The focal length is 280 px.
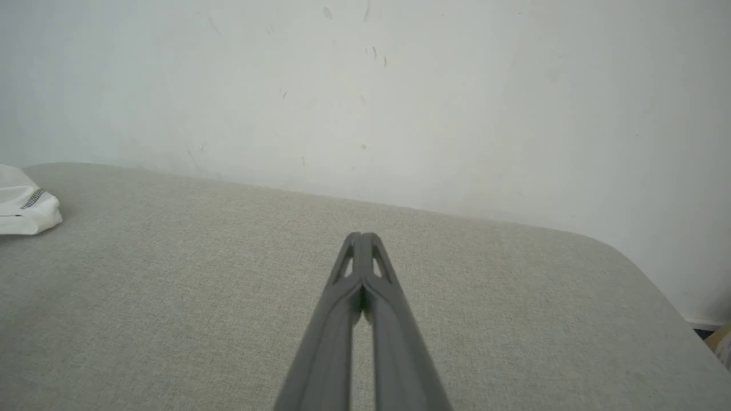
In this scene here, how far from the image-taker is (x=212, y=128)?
590mm

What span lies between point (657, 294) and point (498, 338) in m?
0.283

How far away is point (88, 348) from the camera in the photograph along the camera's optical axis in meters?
0.212

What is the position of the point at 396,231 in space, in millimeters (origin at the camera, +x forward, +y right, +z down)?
(387, 44, 36)

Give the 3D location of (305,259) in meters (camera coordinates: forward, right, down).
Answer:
(0.315, -0.066, 0.061)

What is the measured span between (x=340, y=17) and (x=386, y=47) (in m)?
0.086

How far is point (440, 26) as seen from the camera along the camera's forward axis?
42.8 centimetres

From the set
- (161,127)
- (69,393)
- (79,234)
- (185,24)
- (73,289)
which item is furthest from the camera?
(161,127)

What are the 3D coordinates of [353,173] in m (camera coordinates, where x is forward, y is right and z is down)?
(0.595, -0.023, -0.066)

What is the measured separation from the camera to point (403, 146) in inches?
21.45

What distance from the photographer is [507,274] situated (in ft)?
1.091

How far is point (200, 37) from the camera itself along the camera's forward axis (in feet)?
1.614

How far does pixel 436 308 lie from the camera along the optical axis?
0.905 ft

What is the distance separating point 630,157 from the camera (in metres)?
0.485

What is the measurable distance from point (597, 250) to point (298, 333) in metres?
0.456

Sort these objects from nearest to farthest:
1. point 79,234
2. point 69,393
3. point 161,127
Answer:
point 69,393, point 79,234, point 161,127

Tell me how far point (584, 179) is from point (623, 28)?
0.252 m

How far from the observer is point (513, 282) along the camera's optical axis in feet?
1.059

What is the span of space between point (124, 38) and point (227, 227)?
0.475 meters

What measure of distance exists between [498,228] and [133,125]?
0.782 metres

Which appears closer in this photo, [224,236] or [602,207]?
[224,236]

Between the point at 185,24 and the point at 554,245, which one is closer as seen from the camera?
the point at 554,245

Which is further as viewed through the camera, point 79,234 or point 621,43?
point 621,43
